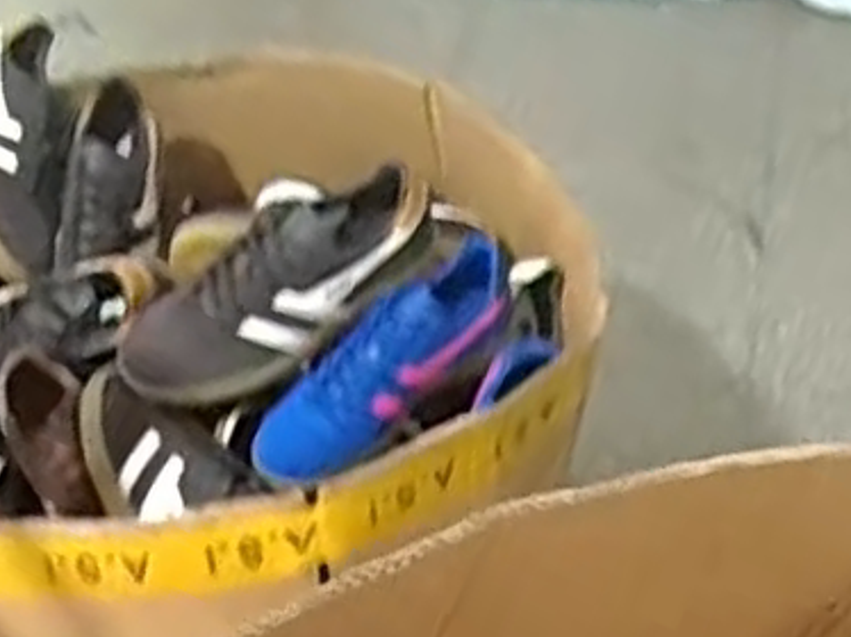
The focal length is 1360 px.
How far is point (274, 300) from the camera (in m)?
1.09
